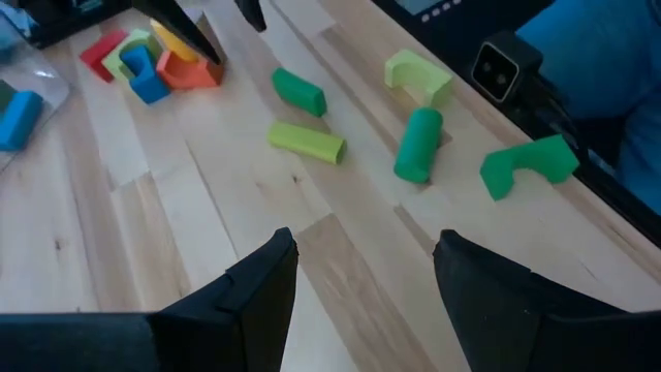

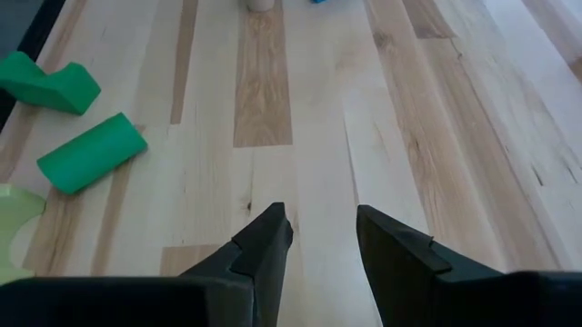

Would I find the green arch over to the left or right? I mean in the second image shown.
Left
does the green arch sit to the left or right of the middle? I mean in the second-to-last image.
Right
